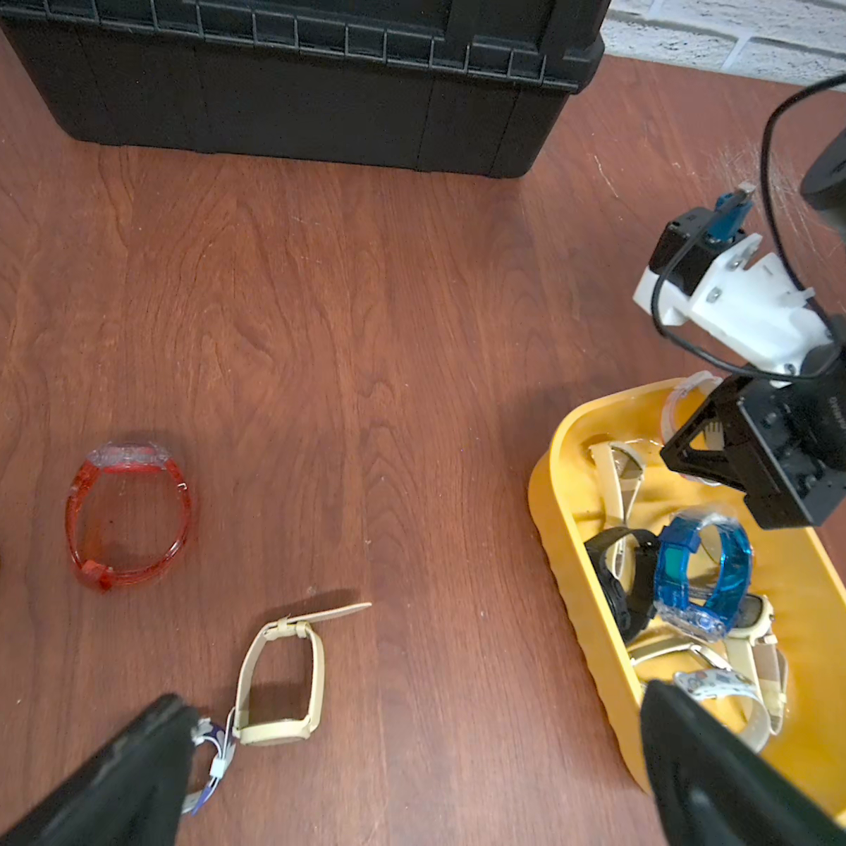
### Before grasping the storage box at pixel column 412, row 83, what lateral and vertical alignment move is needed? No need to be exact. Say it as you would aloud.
left zero inches, then up six inches

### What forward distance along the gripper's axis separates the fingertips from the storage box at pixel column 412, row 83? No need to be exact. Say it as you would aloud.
fourteen inches

